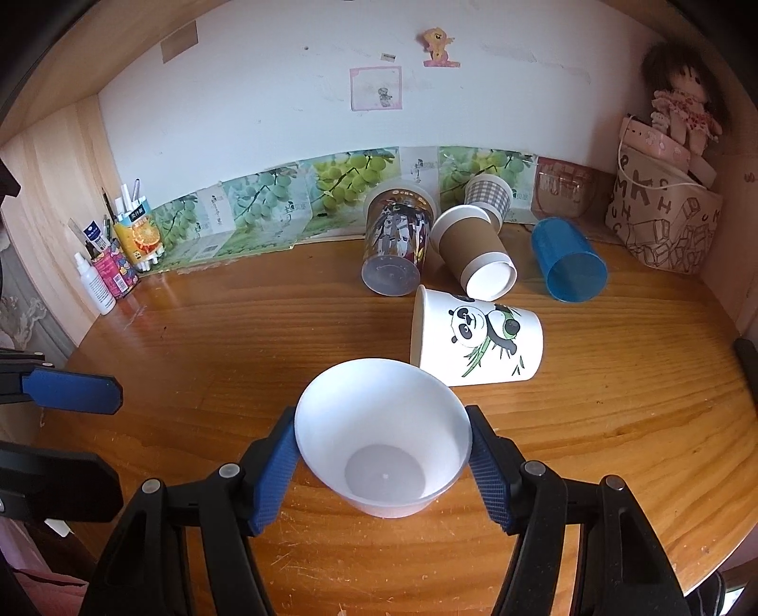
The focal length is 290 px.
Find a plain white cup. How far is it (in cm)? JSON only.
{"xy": [367, 418], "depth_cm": 11.1}
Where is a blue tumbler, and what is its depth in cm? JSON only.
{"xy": [574, 272], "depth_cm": 26.0}
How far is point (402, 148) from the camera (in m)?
0.37
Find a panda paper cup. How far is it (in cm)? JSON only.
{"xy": [464, 340], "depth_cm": 16.9}
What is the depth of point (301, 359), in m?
0.25
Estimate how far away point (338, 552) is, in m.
0.14
